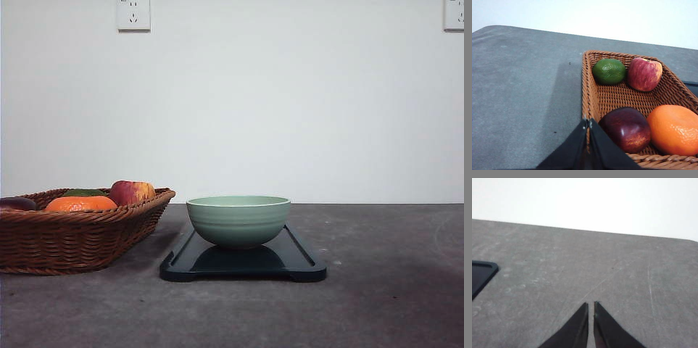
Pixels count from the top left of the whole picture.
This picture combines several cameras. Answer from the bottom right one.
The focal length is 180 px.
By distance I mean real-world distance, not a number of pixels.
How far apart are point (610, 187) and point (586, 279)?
0.391 meters

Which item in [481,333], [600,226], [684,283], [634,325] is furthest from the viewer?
[600,226]

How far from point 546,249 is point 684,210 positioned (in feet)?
1.708

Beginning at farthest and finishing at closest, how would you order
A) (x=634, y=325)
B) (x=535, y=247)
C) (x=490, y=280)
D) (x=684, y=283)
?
(x=535, y=247), (x=684, y=283), (x=490, y=280), (x=634, y=325)

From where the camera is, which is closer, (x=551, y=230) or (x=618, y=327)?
(x=618, y=327)

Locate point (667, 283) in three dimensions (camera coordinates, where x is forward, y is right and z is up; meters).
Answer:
(0.433, 0.201, -0.049)

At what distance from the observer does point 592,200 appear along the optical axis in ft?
2.201

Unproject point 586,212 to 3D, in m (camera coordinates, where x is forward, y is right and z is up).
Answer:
(0.692, 0.005, 0.194)

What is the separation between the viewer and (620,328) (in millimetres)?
87

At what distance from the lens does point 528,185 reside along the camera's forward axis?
662 mm

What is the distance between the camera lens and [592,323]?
305 mm

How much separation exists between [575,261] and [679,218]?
0.456 metres

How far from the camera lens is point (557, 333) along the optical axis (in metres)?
0.084

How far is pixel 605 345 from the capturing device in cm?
7.6

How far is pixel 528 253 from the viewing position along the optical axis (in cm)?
51.0

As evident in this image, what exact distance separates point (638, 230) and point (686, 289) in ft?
1.166

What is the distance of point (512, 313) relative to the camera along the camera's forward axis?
31.2 cm

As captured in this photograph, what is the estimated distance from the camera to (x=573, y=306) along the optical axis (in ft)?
1.109

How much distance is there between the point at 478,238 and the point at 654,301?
531 millimetres

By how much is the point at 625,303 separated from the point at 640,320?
0.153ft

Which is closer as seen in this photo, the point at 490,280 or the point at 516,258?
the point at 490,280

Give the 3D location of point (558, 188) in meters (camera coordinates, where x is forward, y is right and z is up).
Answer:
(0.659, -0.094, 0.266)

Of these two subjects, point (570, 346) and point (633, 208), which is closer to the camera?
point (570, 346)
